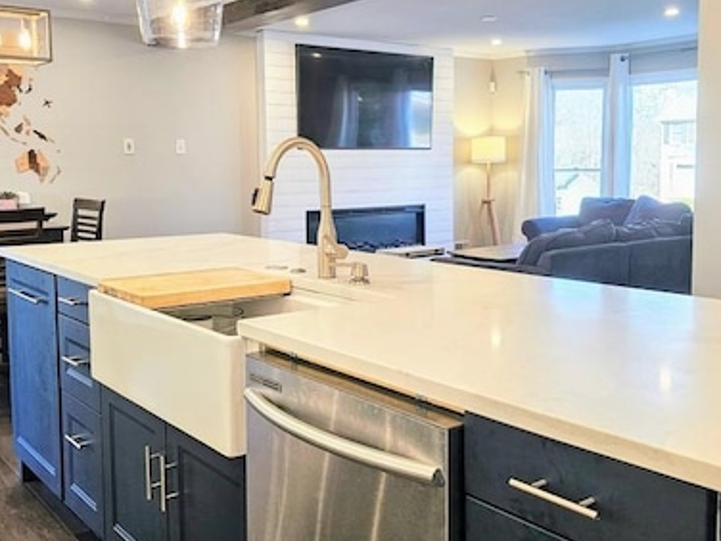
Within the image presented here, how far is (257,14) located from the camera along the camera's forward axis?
18.2 feet

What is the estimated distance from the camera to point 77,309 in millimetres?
2511

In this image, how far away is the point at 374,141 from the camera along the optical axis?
8014 millimetres

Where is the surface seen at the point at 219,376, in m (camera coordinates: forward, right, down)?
(1.72, -0.30, 0.23)

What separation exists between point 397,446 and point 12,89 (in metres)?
5.60

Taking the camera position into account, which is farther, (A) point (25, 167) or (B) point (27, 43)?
(A) point (25, 167)

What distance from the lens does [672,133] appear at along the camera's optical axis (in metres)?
7.97

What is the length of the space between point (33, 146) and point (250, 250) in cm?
380

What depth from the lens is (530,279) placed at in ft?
7.66

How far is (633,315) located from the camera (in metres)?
1.76

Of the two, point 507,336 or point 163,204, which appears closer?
point 507,336

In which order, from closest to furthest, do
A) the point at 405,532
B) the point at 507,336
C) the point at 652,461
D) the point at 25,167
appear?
the point at 652,461 < the point at 405,532 < the point at 507,336 < the point at 25,167

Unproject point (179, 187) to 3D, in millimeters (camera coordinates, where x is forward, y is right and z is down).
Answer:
(6870, -1548, -717)

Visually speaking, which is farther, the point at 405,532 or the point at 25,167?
the point at 25,167

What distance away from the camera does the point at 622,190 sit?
825 cm

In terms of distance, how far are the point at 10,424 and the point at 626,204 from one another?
580 cm

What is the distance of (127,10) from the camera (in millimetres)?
6026

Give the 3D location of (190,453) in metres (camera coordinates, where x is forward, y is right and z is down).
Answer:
(1.91, -0.40, 0.43)

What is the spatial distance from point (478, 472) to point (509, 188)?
8306 millimetres

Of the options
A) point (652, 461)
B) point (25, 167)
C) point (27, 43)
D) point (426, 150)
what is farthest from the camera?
point (426, 150)

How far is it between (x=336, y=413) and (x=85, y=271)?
139 cm

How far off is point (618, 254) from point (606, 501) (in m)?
3.90

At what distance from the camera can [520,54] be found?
889cm
